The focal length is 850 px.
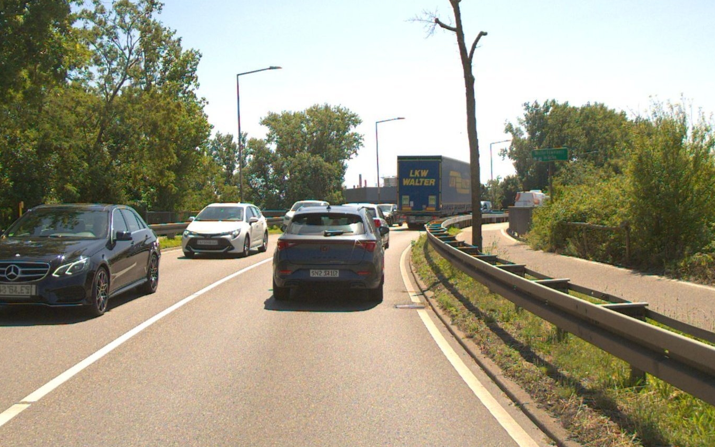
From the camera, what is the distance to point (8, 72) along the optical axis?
55.4 feet

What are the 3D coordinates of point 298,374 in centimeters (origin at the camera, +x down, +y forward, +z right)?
(127, 754, -52)

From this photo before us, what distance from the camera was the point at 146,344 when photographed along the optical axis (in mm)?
9113

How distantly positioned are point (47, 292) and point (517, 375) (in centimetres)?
675

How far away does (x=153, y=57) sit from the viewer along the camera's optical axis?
35.8 m

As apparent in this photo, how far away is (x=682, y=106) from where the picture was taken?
1525cm

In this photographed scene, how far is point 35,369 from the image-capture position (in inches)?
304

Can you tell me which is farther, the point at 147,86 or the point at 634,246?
the point at 147,86

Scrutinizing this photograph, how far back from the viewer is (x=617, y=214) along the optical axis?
1719 centimetres

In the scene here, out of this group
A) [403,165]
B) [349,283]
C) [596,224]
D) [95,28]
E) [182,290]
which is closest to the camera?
[349,283]

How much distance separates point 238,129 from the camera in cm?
4785

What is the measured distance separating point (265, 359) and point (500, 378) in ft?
7.73

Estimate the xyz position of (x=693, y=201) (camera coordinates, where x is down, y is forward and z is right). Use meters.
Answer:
(-0.38, 15.37, 5.95)

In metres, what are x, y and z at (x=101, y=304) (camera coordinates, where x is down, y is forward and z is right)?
(1.06, 11.60, -3.53)

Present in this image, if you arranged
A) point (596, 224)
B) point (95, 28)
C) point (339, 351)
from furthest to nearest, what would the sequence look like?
point (95, 28) → point (596, 224) → point (339, 351)

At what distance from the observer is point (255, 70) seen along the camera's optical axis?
47.6m

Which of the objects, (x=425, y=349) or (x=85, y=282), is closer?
(x=425, y=349)

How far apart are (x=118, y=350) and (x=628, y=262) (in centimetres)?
1086

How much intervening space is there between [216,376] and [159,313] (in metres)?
4.50

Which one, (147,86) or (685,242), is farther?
(147,86)

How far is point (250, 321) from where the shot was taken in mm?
10905

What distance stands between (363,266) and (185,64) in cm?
2994

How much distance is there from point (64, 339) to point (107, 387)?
263 centimetres
